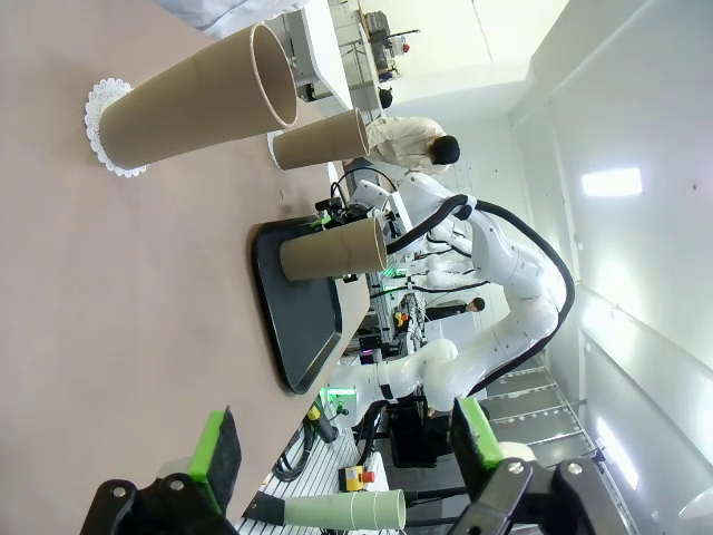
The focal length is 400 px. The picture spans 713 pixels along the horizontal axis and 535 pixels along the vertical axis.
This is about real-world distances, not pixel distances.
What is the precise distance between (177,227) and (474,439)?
36.5 centimetres

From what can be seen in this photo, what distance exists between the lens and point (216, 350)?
0.43m

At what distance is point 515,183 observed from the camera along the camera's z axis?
450.5cm

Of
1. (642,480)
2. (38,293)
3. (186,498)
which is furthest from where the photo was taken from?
(642,480)

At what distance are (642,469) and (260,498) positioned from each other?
3523 mm

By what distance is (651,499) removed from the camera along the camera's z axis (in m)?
2.36

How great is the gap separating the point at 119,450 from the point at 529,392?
177.27 inches

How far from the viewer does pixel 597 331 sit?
3308 millimetres

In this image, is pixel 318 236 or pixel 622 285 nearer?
pixel 318 236

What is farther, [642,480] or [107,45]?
[642,480]

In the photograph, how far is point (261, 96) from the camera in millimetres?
246

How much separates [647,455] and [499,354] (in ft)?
9.67

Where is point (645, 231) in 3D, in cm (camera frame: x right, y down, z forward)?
(218.7, -33.0, 240.8)

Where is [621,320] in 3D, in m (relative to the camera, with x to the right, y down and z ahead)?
(2.325, 0.380, 2.901)

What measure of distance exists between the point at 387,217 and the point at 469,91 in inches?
138.79

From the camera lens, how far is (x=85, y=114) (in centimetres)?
26.2

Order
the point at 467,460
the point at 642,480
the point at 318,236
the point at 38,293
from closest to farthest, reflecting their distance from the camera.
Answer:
the point at 467,460, the point at 38,293, the point at 318,236, the point at 642,480

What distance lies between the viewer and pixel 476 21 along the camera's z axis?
13.691ft

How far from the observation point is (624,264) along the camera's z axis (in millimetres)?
2771

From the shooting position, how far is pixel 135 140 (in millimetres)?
281

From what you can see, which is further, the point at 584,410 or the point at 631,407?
the point at 584,410

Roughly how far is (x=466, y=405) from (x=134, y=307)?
0.29 m

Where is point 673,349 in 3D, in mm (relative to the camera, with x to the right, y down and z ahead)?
(2342, 530, 2214)
